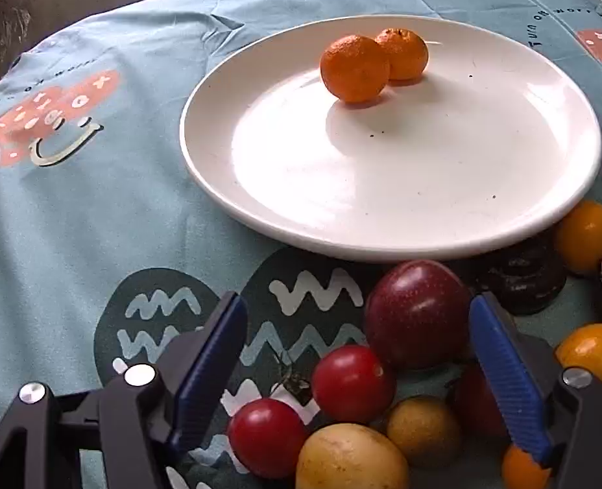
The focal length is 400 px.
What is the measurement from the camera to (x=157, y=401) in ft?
0.250

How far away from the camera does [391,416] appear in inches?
5.06

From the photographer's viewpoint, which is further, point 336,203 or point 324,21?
point 324,21

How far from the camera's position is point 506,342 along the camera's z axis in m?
0.085

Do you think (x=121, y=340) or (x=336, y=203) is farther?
(x=336, y=203)

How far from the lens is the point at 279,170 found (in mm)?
228

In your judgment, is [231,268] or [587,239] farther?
[231,268]

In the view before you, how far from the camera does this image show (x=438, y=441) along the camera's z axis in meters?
0.119

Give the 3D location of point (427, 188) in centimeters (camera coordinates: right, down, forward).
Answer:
(6.7, -2.9, 20.3)

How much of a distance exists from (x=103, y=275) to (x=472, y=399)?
0.190 meters

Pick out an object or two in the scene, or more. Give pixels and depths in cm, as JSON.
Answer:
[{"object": "tan fruit", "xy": [351, 477], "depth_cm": 10.5}, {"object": "dark red fruit", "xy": [418, 314], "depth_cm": 12.5}, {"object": "white plate", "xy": [291, 185], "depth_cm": 21.9}]

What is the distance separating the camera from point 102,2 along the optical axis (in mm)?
879

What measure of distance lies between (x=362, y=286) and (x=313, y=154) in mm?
92

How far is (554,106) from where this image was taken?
0.704 feet

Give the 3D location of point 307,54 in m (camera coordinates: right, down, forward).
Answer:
(0.003, -0.152, 0.294)

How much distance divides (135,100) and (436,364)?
30.5cm

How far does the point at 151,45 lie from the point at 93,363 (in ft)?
1.106

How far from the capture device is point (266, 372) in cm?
16.3
